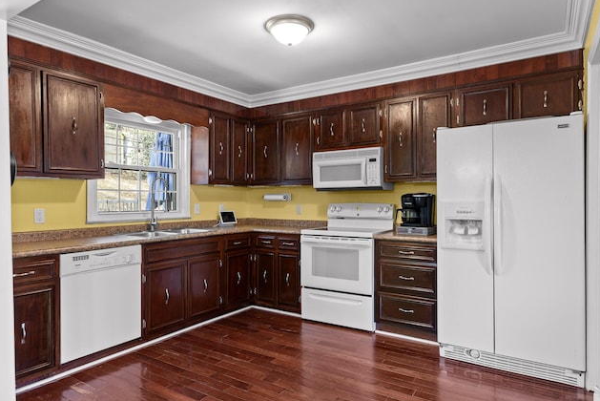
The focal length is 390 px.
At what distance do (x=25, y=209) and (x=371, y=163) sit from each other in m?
2.99

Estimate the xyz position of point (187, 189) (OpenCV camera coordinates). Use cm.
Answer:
(-126, -12, 442)

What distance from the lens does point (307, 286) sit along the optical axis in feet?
13.1

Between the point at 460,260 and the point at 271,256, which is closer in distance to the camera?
the point at 460,260

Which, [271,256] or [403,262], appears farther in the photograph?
[271,256]

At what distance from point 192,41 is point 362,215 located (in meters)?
2.36

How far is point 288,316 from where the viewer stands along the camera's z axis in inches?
162

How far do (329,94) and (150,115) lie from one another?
1866 mm

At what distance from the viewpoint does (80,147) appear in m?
3.12

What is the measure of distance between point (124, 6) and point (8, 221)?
155 centimetres

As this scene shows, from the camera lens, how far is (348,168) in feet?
13.3

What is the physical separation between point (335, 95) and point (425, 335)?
255 centimetres

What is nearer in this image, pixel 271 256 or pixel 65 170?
pixel 65 170

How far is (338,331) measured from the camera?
3.65m

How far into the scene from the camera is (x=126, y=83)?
3502 mm

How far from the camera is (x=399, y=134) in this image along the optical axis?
12.6 ft

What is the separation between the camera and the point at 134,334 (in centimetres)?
318

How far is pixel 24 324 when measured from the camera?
251cm

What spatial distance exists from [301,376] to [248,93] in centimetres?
323

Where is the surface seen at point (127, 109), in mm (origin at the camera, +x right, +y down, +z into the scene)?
(-1528, -806, 3495)

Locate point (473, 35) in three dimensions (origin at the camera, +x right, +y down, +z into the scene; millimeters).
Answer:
(1357, -1286, 3089)
